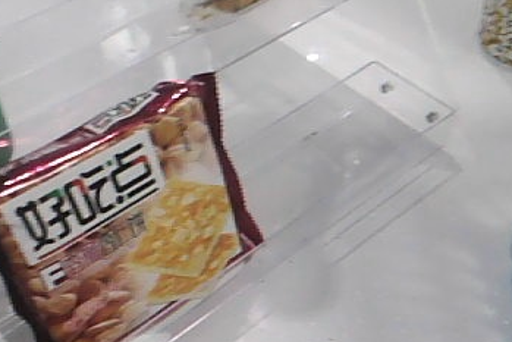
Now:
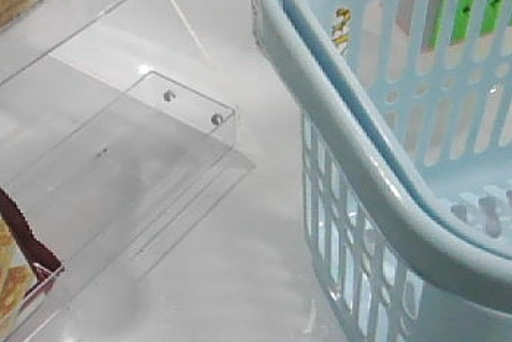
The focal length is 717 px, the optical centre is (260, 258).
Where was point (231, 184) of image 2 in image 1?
[436, 185]
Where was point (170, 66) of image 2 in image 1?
[392, 59]
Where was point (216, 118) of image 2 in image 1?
[432, 116]
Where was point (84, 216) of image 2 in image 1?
[287, 195]
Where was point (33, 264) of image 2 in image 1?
[239, 234]
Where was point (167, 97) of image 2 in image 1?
[384, 89]
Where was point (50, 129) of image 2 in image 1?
[264, 107]
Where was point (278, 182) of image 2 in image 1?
[486, 191]
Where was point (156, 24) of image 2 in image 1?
[377, 15]
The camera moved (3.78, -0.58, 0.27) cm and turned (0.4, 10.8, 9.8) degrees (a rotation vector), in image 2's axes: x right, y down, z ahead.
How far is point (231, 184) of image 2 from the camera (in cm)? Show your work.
Match in image 1: (436, 185)
Lens distortion: small
Without the rotation = (436, 185) rotated by (-0.4, -10.8, -9.8) degrees = (284, 175)
Parallax in x = 284 − 231 = 53 px
Pixels from centre = 284 − 260 = 24 px
Depth = (focal length × move right − pixels from centre × move ahead) ÷ parallax = (717 × 3.78 − 24 × 0.27) ÷ 53 = (2710.26 − 6.48) ÷ 53 = 2703.78 ÷ 53 = 51.0 cm
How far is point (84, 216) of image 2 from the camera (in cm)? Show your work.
Match in image 1: (287, 195)
Lens distortion: small
Without the rotation = (287, 195) rotated by (-0.4, -10.8, -9.8) degrees = (141, 207)
Parallax in x = 141 − 84 = 57 px
Pixels from centre = 141 − 260 = -119 px
Depth = (focal length × move right − pixels from centre × move ahead) ÷ parallax = (717 × 3.78 − (-119) × 0.27) ÷ 57 = (2710.26 − (-32.13)) ÷ 57 = 2742.39 ÷ 57 = 48.1 cm
